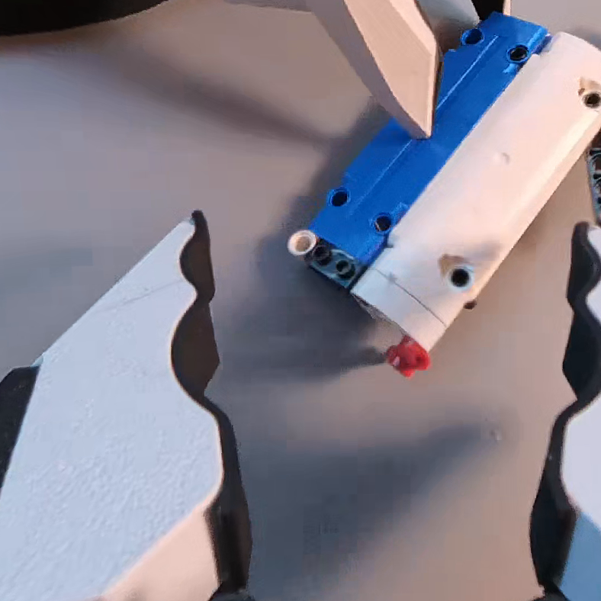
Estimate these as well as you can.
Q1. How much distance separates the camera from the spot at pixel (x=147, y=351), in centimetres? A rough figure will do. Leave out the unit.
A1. 10

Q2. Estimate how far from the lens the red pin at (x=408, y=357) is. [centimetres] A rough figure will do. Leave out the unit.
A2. 16

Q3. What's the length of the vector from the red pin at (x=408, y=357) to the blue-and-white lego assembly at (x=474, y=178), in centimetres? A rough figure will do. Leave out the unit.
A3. 5

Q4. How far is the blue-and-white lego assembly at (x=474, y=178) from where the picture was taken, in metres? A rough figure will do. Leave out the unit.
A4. 0.16

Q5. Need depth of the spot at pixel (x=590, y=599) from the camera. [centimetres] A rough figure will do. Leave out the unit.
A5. 7

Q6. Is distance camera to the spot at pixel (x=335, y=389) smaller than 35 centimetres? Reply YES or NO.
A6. YES

